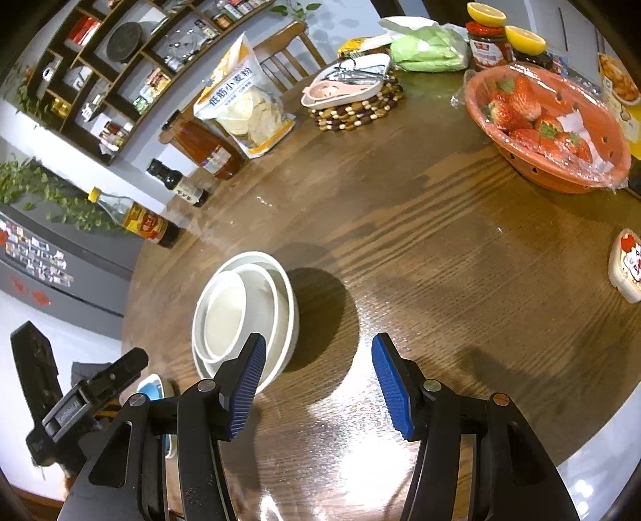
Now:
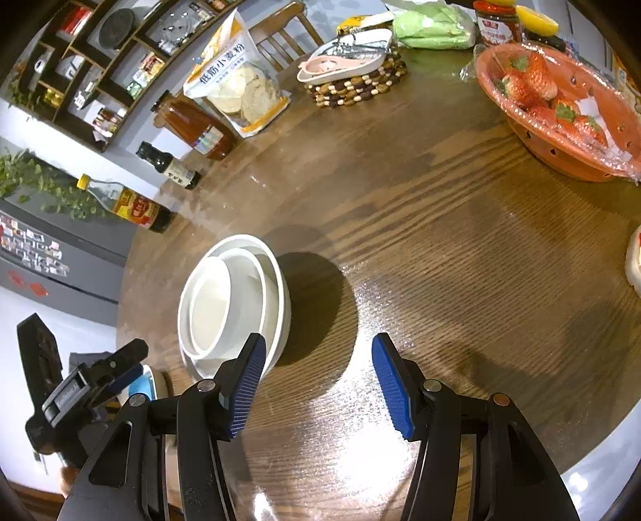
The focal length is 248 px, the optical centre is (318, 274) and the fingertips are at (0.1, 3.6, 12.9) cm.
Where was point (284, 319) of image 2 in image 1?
[293, 328]
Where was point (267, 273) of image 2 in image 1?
[277, 286]
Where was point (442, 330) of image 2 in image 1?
[435, 335]
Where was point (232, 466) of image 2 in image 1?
[240, 470]
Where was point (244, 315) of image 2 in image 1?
[256, 324]
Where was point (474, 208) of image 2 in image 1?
[464, 225]
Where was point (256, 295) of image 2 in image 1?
[268, 306]
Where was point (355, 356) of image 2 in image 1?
[357, 360]
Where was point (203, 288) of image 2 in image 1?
[217, 300]
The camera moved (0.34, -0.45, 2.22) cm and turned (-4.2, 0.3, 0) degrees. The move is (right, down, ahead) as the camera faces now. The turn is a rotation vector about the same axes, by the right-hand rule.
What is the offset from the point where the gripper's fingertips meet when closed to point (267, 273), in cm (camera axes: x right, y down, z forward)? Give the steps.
Match in image 1: (277, 286)
Lens distortion: small
Without the rotation = (277, 286) rotated by (4.2, -0.3, 0) degrees = (276, 268)
Shift in x = 276 - 267 = 9 px, too small to triangulate
Depth: about 17.5 cm
Right of the camera = (x - centre x) * depth / focal length = (267 - 318) * 17.5 / 248 = -3.6 cm
Down from the camera = (y - centre y) * depth / focal length = (273 - 274) * 17.5 / 248 = -0.1 cm
Offset = (right, down, depth) - fingertips = (-3.6, -0.1, 17.5) - (0.1, 3.6, 12.9) = (-3.7, -3.7, 4.6) cm
If I closed now, would that point be between the fingertips? no
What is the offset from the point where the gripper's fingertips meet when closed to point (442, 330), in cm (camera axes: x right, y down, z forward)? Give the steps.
Match in image 1: (435, 335)
Lens distortion: noticeable, but triangulation still works here
Without the rotation = (435, 335) rotated by (4.2, -0.3, 0) degrees = (432, 316)
Shift in y = 316 - 330 = -14 px
Pixels from centre = 316 - 274 = 42 px
Depth = (focal length * move down - pixels from centre * move ahead) / shift = (248 * (-0.45) - 42 * 2.22) / (-14) = (-111.6 - 93.24) / (-14) = -204.84 / (-14) = 14.6 cm
Right of the camera: about 8.2 cm
Down from the camera: about 3.7 cm
Offset = (right, down, depth) - fingertips = (8.2, 3.7, 14.6) - (0.1, 3.6, 12.9) = (8.1, 0.1, 1.7) cm
If I closed now, would that point be between the fingertips? no
